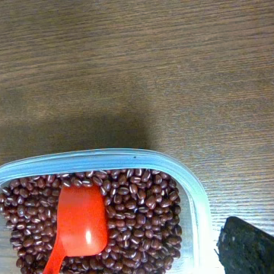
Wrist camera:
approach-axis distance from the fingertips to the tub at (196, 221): 5 centimetres
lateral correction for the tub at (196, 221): right: 6 centimetres
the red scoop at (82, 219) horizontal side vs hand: left
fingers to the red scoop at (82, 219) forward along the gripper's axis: 6 centimetres
